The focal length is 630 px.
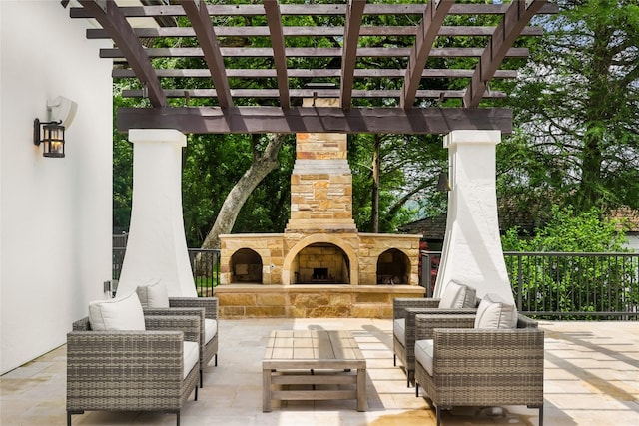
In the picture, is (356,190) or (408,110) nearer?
(408,110)

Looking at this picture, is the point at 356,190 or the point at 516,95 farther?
the point at 356,190

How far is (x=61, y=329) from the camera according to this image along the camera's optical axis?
663cm

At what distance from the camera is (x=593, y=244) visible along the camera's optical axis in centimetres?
1045

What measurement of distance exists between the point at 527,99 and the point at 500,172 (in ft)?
5.26

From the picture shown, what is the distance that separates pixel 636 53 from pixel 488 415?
10955 mm

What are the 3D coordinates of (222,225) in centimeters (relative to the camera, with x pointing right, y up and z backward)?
(-216, -29, -1387)

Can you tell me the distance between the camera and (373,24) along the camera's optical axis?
13805 millimetres

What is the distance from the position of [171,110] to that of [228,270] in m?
3.02

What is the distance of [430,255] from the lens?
9336 millimetres

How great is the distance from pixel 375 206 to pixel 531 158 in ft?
11.5

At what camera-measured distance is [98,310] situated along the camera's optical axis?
13.4ft

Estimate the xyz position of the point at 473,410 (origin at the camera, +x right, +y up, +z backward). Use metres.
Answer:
(1.11, -1.42, -4.49)

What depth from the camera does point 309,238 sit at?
899 centimetres

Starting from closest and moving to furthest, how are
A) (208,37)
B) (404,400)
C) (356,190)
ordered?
(404,400), (208,37), (356,190)

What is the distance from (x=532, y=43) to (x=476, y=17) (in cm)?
143

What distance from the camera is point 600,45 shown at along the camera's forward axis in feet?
41.3

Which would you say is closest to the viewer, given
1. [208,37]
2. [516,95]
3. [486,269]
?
[208,37]

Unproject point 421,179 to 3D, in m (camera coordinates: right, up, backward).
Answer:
(2.61, 0.86, -15.95)

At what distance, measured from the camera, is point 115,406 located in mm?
3939

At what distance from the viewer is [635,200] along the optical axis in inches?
492

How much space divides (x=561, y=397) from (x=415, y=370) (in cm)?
115

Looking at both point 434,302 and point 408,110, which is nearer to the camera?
point 434,302
